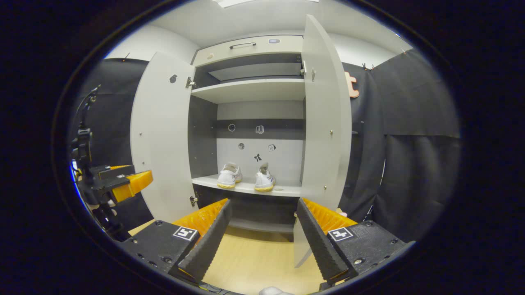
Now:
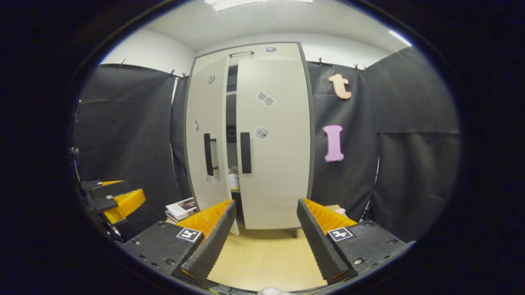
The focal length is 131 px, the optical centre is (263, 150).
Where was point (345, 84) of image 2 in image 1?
[353, 82]
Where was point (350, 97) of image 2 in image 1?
[358, 96]
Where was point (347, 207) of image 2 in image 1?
[349, 211]
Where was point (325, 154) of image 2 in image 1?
hidden
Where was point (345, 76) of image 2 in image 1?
[353, 75]
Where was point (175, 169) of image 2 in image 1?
hidden
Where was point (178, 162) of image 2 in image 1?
hidden
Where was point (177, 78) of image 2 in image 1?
hidden
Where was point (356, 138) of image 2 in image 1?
[363, 138]
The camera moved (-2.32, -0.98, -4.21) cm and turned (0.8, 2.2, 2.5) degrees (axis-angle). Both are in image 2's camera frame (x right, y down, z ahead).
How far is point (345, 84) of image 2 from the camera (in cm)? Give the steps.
In image 1: (353, 82)
Lens distortion: too large to triangulate
Depth by eye ~ 81.9 cm
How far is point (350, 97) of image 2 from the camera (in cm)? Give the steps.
In image 1: (358, 96)
Lens distortion: too large to triangulate
Depth by eye ~ 82.6 cm
